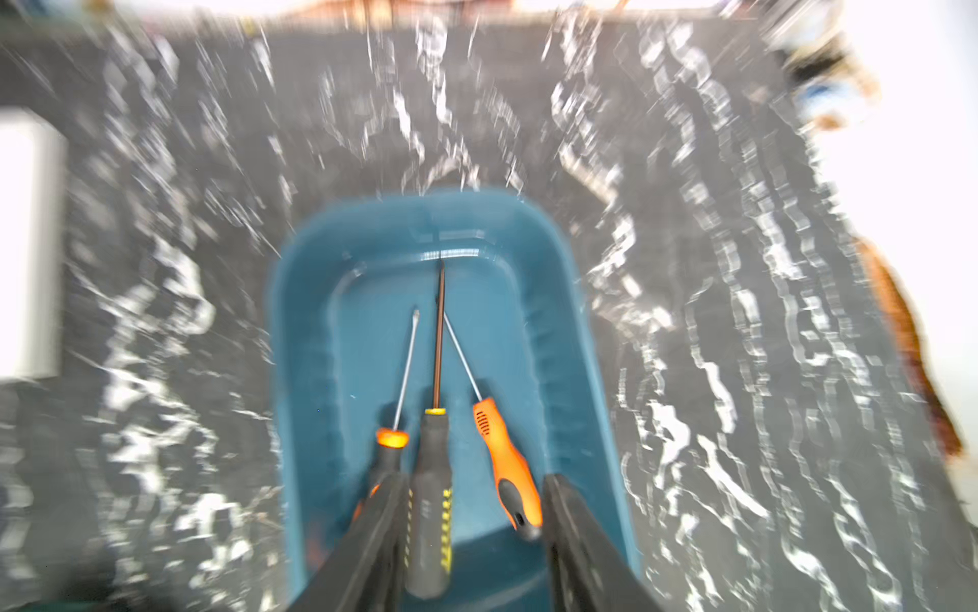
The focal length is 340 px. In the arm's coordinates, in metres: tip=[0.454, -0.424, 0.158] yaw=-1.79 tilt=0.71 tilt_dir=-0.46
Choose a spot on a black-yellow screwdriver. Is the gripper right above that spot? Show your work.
Black-yellow screwdriver: pixel (431, 504)
Going straight down, the gripper lands at: (439, 431)
Offset right in the image: about -0.004 m
Offset up in the image: about -0.037 m
Image right, in the arm's axes = (cos(yaw), sin(yaw)) = (cos(-1.79), sin(-1.79)) = (-0.217, -0.976)
Image up, in the arm's axes = (-sin(yaw), cos(yaw)) = (0.976, -0.217)
Move = offset right * image right + offset up * image up = -0.004 * (-0.217, -0.976) + (-0.037) * (0.976, -0.217) = (-0.035, 0.012) m
Goal = tip + move = (0.454, -0.424) + (-0.035, 0.012) = (0.419, -0.412) m
Length of the move = sqrt((-0.035)^2 + 0.012^2) = 0.037 m
Lined up (within 0.02 m)? 0.037 >= 0.02, so no
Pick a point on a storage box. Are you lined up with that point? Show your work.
Storage box: pixel (561, 339)
Going straight down, the gripper lands at: (439, 431)
Offset right in the image: about 0.075 m
Offset up in the image: about 0.053 m
Image right, in the arm's axes = (cos(yaw), sin(yaw)) = (cos(-1.79), sin(-1.79)) = (-0.217, -0.976)
Image up, in the arm's axes = (-sin(yaw), cos(yaw)) = (0.976, -0.217)
Move = offset right * image right + offset up * image up = 0.075 * (-0.217, -0.976) + 0.053 * (0.976, -0.217) = (0.035, -0.085) m
Goal = tip + move = (0.454, -0.424) + (0.035, -0.085) = (0.489, -0.509) m
Length of the move = sqrt(0.035^2 + (-0.085)^2) = 0.092 m
Lined up (within 0.02 m)? 0.092 >= 0.02, so no
